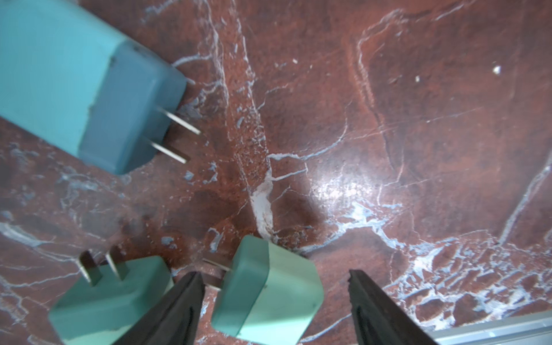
<question>What's the range from the camera to point (203,216) (cm)? Just the number.</question>
<answer>10.4</answer>
<question>What distance separates the dark red marble tabletop at pixel (328,188) from the camera (cm)? Just the number.</question>
<answer>10.8</answer>
<question>What's the z-distance of point (223,209) from the camera (cm)? Just the number.</question>
<answer>10.4</answer>
<question>how far past the teal blue plastic plug at pixel (74,74) is point (87,280), depth-wise
Answer in cm. Just the number.</question>
<answer>3.5</answer>
<question>the camera and point (455,304) less than 33cm apart?</question>
<answer>yes</answer>
<question>How far does the camera sit from point (470,86) (cm)? Just the number.</question>
<answer>10.1</answer>
<question>Please compare point (448,84) and point (416,231) and say which is nearer to the camera.</question>
<answer>point (448,84)</answer>
<question>Straight-line distance, the teal blue plastic plug at pixel (74,74) to point (87,280) (cm)? Just the number.</question>
<answer>8.9</answer>
